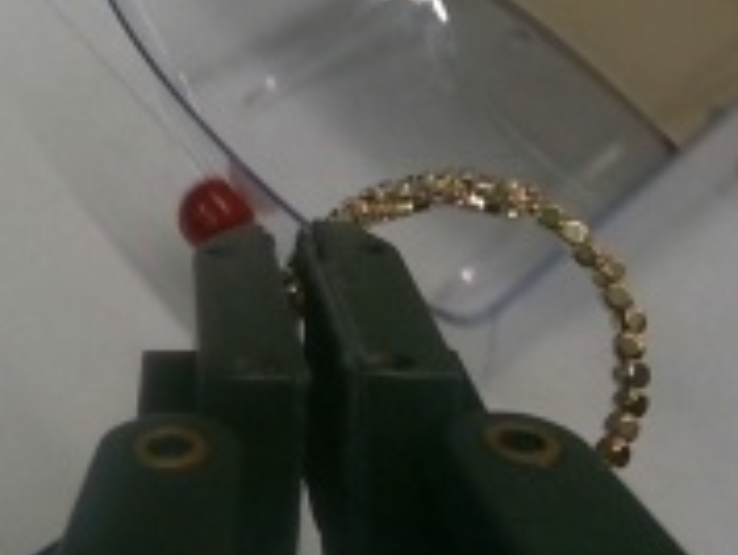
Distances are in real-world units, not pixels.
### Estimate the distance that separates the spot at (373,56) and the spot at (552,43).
4.9 cm

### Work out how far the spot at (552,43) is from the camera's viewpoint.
26.2 cm

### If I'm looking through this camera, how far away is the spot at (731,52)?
24.3 cm

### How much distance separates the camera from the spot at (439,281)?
22.4 cm

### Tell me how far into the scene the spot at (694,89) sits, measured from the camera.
23.8 cm

